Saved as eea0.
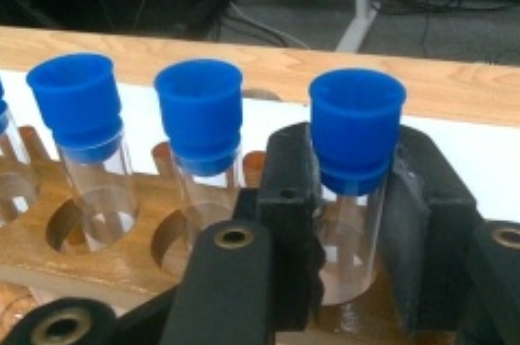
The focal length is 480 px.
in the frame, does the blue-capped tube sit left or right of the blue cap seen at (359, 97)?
left

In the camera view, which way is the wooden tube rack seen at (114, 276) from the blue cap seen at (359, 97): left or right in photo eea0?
left

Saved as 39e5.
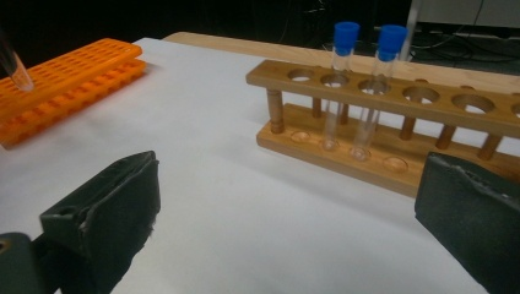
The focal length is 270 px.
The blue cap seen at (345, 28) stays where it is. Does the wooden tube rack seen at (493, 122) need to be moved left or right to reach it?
left

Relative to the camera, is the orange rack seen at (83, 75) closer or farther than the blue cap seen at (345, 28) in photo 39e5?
farther

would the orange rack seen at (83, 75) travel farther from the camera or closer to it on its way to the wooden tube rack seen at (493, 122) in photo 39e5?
closer

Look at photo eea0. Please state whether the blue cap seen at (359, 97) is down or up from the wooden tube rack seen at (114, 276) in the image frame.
up

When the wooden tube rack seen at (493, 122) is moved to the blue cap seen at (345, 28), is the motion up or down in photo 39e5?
up

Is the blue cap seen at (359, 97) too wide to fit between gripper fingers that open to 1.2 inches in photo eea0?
Nope.

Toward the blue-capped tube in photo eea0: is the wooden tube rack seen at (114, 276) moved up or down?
up

